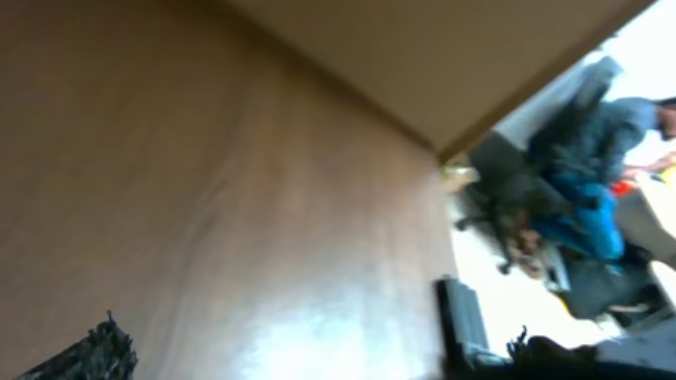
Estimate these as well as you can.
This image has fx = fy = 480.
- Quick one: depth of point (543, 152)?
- 103.7 in
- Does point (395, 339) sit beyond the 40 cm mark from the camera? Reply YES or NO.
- YES
